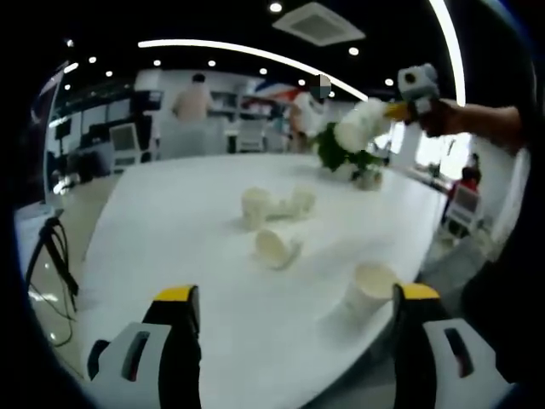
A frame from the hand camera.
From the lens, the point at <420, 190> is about 128.0 centimeters away.
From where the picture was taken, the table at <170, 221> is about 38.8 centimeters away.
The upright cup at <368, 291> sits 19.8 centimeters from the camera.
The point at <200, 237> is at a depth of 36.6 centimeters.
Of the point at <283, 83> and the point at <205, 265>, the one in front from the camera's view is the point at <205, 265>.
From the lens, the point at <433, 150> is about 372.0 centimeters away.
